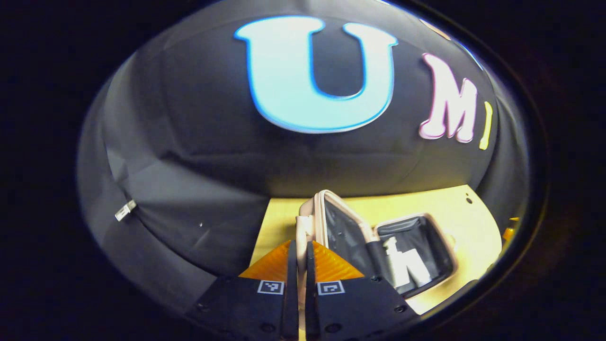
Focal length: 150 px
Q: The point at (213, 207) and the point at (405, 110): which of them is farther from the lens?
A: point at (213, 207)
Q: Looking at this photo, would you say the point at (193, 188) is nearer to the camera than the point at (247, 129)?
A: no
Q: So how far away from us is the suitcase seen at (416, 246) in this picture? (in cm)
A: 32
